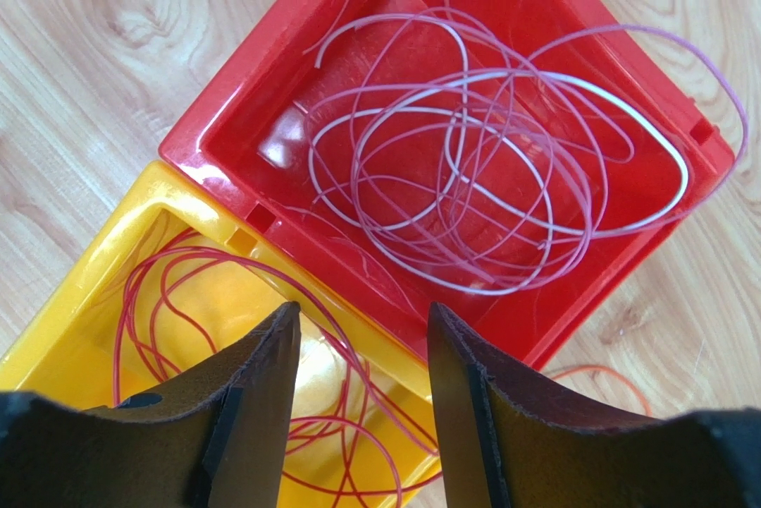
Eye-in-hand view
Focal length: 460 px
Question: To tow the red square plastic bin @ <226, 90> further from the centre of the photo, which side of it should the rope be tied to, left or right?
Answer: left

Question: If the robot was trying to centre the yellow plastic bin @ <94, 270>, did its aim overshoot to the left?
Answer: no

